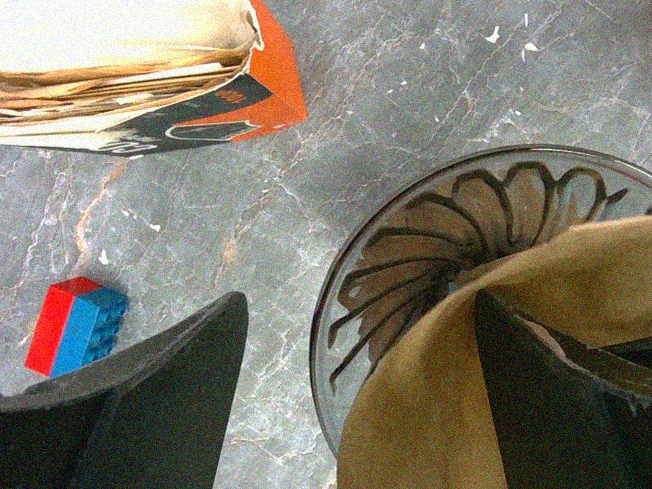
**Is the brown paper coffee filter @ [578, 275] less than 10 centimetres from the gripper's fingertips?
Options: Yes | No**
Yes

